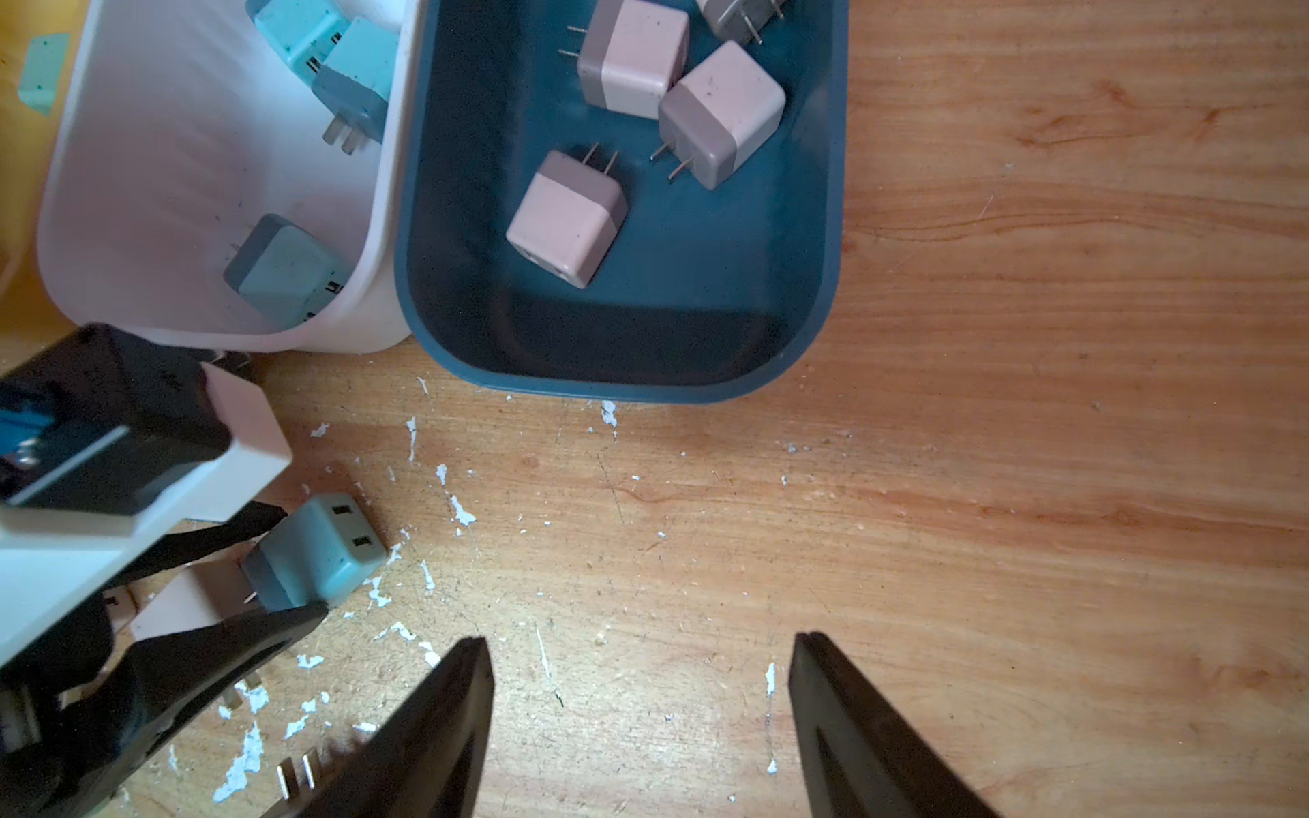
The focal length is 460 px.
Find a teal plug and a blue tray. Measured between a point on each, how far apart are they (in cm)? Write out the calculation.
Teal plug: pixel (302, 26), depth ~ 23.9 cm
Blue tray: pixel (702, 308), depth ~ 22.5 cm
Difference in the image plane ~ 25.0 cm
Depth difference = 23.9 - 22.5 = 1.4 cm
Distance = sqrt(difference in the image plane**2 + depth difference**2) = sqrt(25.0**2 + 1.4**2) = 25.0 cm
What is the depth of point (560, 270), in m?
0.211
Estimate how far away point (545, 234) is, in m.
0.210
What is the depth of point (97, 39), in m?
0.209
